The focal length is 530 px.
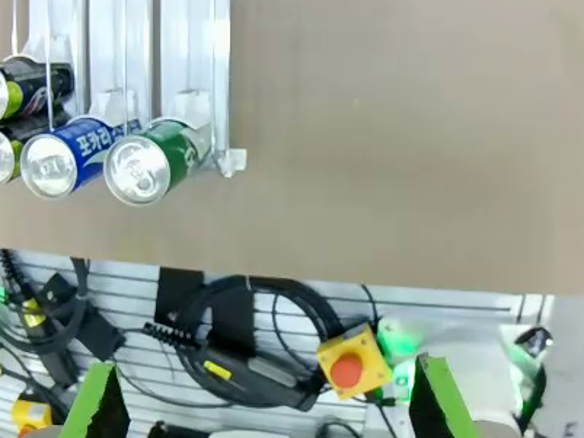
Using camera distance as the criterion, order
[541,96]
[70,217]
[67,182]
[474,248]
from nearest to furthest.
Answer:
[67,182], [541,96], [474,248], [70,217]

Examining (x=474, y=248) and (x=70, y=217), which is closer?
(x=474, y=248)

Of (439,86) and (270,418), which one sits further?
(270,418)

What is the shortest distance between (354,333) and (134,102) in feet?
1.266

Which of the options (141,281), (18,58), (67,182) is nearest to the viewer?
(67,182)

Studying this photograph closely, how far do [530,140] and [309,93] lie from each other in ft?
0.689

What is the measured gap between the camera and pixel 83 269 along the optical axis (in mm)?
714

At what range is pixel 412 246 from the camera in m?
0.506

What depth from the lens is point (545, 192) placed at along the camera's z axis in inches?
18.48

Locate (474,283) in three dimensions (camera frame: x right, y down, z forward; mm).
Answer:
(183, 65, 511)

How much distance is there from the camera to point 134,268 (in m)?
0.726

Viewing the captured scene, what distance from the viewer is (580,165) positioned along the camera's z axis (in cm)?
45.6

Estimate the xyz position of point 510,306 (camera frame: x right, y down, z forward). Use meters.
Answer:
(0.293, 0.118, 0.665)

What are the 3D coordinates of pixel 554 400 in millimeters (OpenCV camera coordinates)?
(896, 624, 1591)

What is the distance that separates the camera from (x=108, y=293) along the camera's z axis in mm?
751

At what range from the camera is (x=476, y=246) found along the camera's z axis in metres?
0.497

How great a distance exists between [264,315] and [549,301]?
0.393 meters

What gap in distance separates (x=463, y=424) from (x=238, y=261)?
1.448 feet

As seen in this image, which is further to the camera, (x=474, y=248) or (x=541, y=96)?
(x=474, y=248)

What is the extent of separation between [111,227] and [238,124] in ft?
0.597

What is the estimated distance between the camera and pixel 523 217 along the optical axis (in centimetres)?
48.1

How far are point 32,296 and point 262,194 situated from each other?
47.7 centimetres

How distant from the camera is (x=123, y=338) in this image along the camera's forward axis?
767 mm
